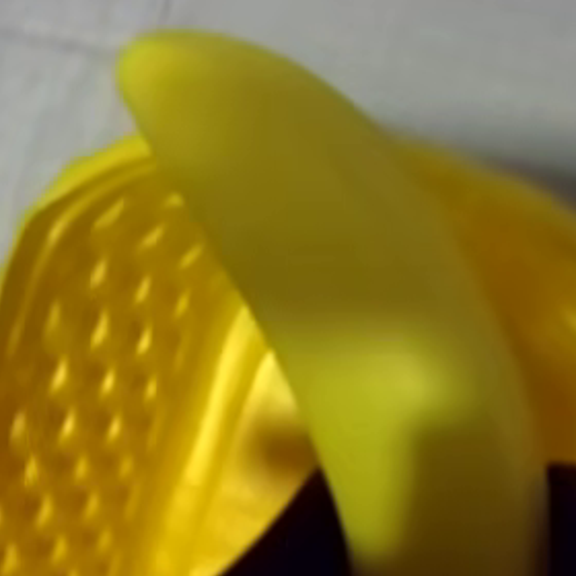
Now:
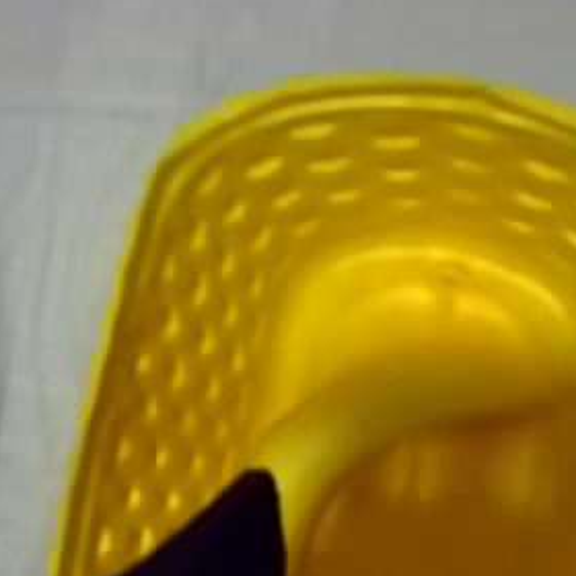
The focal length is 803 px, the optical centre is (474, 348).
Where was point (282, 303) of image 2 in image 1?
[212, 320]
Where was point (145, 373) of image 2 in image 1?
[21, 434]
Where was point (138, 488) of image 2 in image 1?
[16, 548]
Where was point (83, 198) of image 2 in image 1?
[16, 144]
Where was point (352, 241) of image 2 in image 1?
hidden
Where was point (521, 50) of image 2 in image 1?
[558, 35]
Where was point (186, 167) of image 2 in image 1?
[69, 208]
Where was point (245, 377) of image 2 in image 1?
[157, 407]
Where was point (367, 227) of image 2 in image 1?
hidden
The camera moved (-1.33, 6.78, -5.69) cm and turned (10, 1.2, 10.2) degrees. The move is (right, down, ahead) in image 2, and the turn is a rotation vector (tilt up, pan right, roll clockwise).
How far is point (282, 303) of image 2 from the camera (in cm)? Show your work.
In image 1: (212, 320)
Lens distortion: too large to triangulate
Depth by eye ~ 30.5 cm
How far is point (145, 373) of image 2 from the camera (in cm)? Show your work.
In image 1: (21, 434)
Lens distortion: too large to triangulate
Depth by eye ~ 23.0 cm
